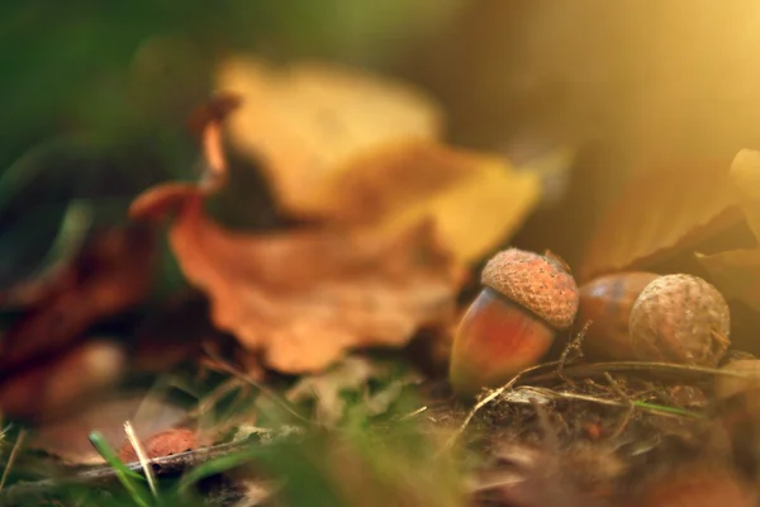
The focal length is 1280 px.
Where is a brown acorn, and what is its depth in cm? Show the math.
Location: (512, 320)
Edge pixels: (457, 393), (556, 260)
Size in the image = sqrt((556 - 457)^2 + (393 - 260)^2) = 166 px
Real size: about 2.5 cm
Depth = focal length * real size / size in the image = 1280 * 2.5 / 166 = 19.3 cm
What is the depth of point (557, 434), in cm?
17.9
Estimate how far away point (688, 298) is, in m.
0.181
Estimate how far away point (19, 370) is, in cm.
28.6
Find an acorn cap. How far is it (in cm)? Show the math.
Location: (535, 285)
Edge pixels: (490, 260), (576, 309)
Size in the image = sqrt((576 - 490)^2 + (309 - 260)^2) = 99 px
Real size: about 1.5 cm
Depth = focal length * real size / size in the image = 1280 * 1.5 / 99 = 19.4 cm
